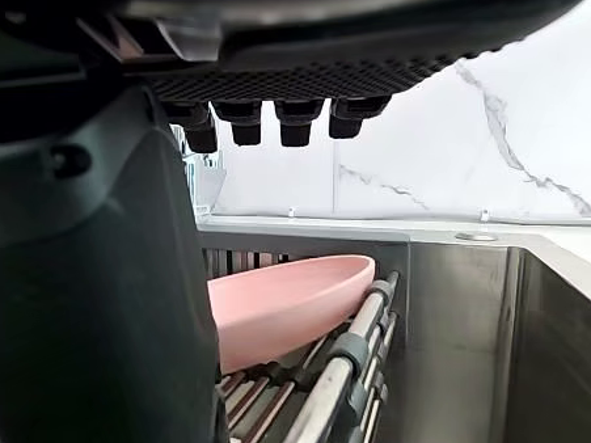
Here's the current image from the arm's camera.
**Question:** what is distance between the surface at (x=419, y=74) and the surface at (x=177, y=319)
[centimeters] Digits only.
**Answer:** 6.1

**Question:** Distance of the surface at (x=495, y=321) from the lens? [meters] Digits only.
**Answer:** 0.263

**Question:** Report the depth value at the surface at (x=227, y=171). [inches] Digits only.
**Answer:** 19.7

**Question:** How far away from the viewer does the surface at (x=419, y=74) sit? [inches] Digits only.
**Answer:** 3.0

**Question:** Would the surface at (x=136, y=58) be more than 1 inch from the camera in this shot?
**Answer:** Yes.

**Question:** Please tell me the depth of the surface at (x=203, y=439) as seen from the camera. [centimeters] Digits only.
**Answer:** 6.4

